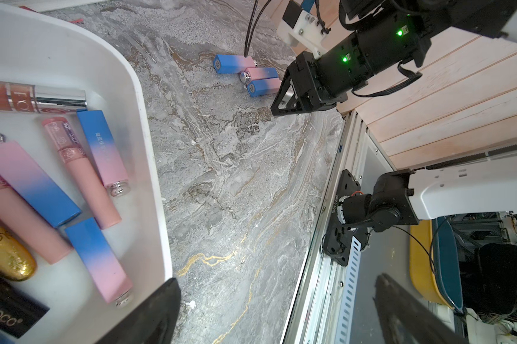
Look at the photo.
Question: pointing at the white storage box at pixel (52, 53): required horizontal and vertical move
Use centimetres. Return JSON. Positive means right and up.
Answer: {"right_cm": -19.1, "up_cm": 9.6}

Question: find the forward offset of the white storage box from the fingertips along the gripper's pointing direction
Use centimetres. Return JSON.
Answer: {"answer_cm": 12.9}

